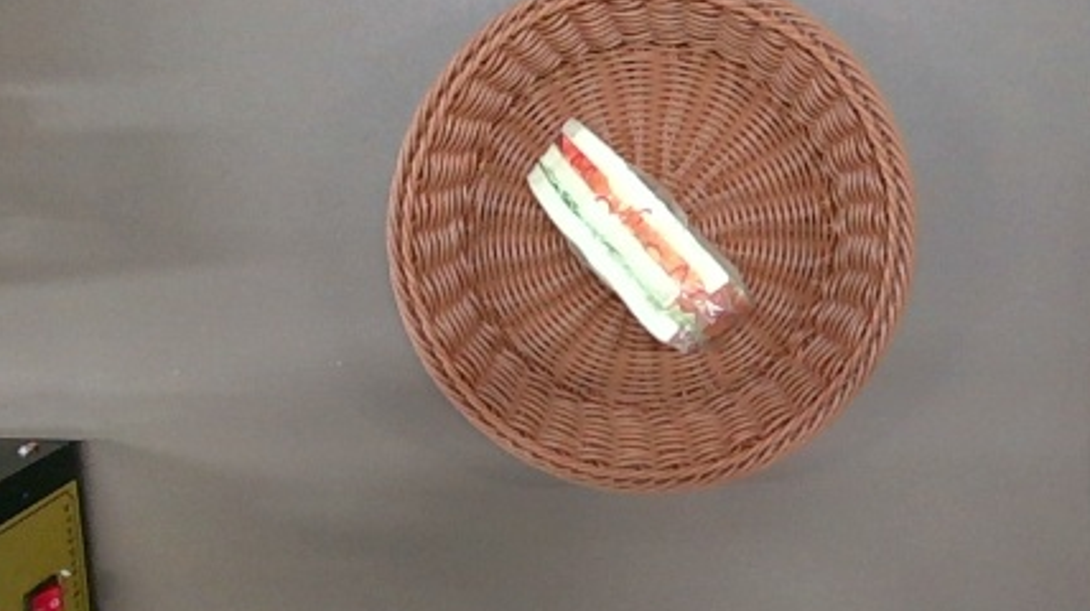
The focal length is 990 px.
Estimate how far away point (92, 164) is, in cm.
60.0
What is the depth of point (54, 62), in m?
0.589
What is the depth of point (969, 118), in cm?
59.1
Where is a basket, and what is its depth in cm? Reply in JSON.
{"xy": [485, 126], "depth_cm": 57.1}
